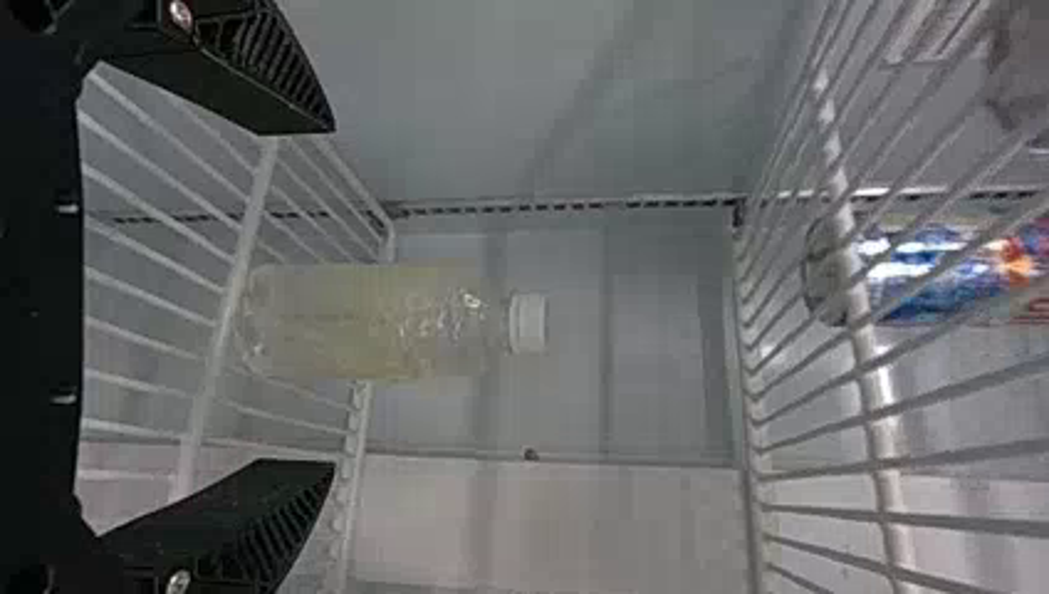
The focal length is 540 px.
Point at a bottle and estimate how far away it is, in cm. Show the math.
Pixel: (337, 320)
Edge pixels: (238, 322), (545, 322)
Apparent size = 545 − 238 = 307 px
Real size ≈ 15.1 cm
Depth = focal length × real size / apparent size = 540 × 15.1 / 307 = 26.6 cm
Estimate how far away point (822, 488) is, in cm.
34.7
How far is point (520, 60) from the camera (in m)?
0.282
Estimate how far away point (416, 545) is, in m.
0.368
